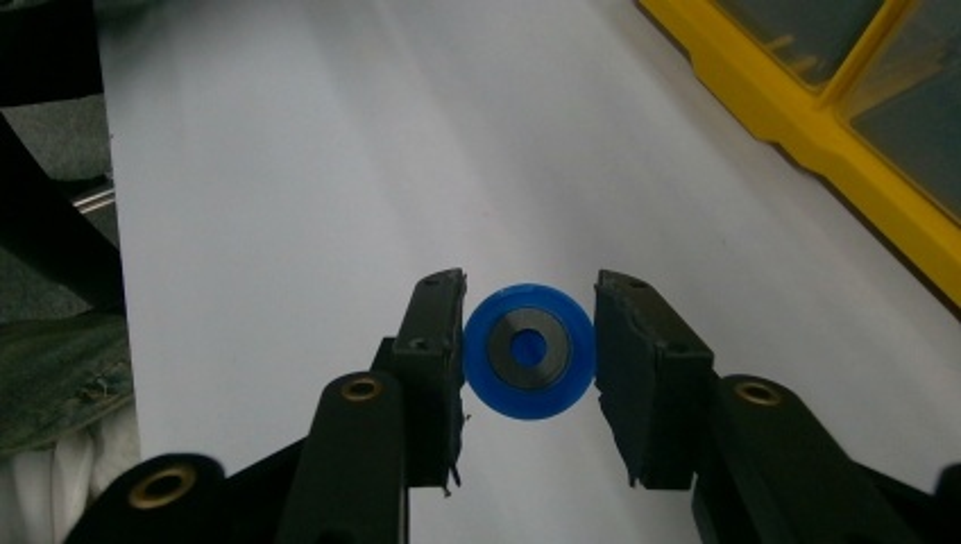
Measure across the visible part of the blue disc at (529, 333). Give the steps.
Physical size ≈ 2.3 cm
Edge pixels: (529, 284), (529, 418)
Size in the image = 418 − 284 = 134 px
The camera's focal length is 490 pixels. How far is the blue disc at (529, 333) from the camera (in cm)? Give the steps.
Distance from the camera = focal length × physical size / size in the image = 490 × 2.3 / 134 = 8.4 cm
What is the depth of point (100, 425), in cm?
28.3
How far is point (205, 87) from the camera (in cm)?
28.4
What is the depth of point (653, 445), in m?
0.07
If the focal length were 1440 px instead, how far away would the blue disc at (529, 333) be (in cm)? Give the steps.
Distance from the camera = focal length × physical size / size in the image = 1440 × 2.3 / 134 = 24.7 cm
